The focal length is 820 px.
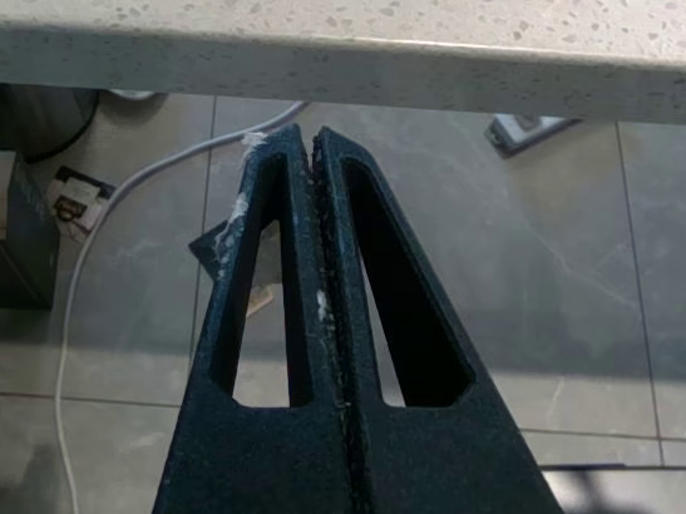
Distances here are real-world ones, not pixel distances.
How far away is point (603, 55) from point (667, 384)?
942 millimetres

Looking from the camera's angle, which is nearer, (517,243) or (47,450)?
(47,450)

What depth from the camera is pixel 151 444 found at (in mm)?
1001

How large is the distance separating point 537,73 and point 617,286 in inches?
36.72

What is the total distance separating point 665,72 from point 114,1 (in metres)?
0.184

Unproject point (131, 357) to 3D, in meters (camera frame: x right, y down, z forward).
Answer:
(-0.267, 0.127, 1.025)

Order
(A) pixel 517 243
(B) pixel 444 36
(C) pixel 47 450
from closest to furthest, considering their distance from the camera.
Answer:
(B) pixel 444 36 < (C) pixel 47 450 < (A) pixel 517 243

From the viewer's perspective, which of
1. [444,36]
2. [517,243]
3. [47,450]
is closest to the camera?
[444,36]

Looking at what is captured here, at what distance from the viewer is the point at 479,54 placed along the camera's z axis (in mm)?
274

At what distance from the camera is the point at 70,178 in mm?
1069

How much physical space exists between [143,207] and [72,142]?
0.134 meters

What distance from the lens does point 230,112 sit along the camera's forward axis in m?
1.149

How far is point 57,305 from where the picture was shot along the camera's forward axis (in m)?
1.025

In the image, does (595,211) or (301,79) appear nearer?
(301,79)

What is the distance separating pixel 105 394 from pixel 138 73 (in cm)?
79.0

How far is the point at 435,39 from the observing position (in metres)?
0.272

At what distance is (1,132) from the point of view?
96.9 centimetres

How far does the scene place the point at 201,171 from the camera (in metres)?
1.115

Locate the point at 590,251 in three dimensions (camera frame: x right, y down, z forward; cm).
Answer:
(33.1, -1.0, 117.2)

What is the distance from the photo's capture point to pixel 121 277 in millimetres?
1051

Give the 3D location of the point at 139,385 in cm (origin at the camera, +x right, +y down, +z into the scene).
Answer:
(-25.4, 16.0, 101.8)

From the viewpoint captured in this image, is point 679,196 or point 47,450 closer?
point 47,450
